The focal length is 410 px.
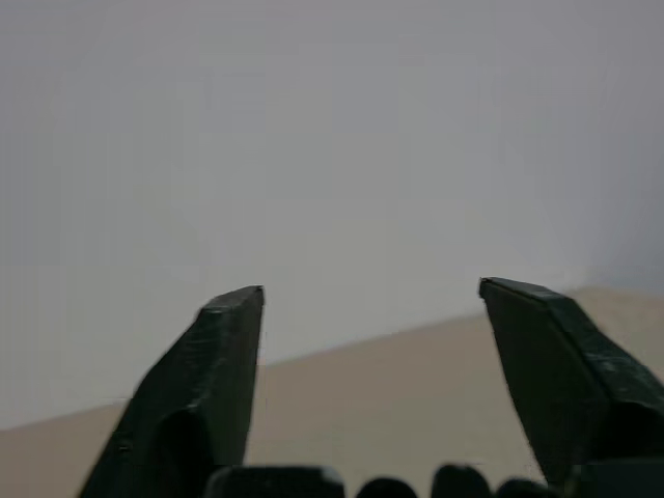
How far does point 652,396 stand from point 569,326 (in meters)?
0.01

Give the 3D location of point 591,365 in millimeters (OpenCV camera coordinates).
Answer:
(41, 18, 64)

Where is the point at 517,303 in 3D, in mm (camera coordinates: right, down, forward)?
(39, 11, 86)

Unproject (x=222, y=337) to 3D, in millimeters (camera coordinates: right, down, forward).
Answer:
(-19, 15, 71)

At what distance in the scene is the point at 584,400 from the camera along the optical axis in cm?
6.4

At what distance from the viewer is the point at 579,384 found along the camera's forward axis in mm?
65

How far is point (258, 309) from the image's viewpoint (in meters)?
0.10

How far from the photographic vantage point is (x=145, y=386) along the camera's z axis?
0.208ft

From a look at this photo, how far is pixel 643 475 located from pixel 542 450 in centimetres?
3.0

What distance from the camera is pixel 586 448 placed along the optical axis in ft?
0.21

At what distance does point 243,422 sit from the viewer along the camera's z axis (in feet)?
0.26

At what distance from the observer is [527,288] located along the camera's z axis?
0.280 feet

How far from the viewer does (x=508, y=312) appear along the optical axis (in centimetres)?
9.0

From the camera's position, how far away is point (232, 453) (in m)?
0.07
